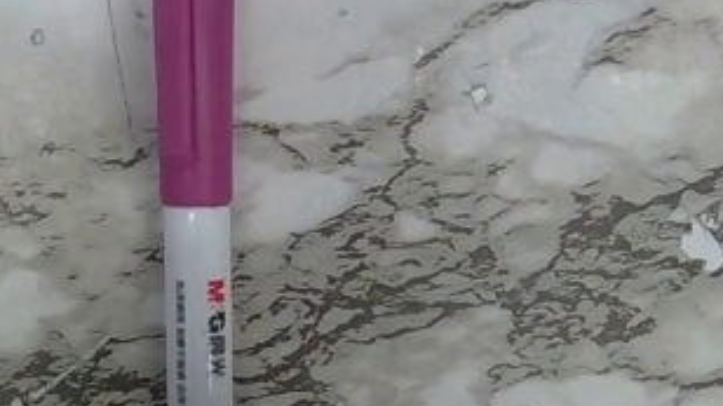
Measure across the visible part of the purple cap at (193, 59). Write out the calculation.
True size ≈ 1.0 cm
Edge pixels: (156, 59), (231, 59)
Size in pixels = 231 − 156 = 75 px
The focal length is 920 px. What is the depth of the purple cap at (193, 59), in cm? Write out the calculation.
Distance = focal length × true size ÷ size in pixels = 920 × 1.0 ÷ 75 = 12.3 cm
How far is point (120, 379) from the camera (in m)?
0.149
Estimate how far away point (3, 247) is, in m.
0.143
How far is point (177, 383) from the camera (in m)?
0.139
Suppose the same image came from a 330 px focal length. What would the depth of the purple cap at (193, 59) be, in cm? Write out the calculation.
Distance = focal length × true size ÷ size in pixels = 330 × 1.0 ÷ 75 = 4.4 cm
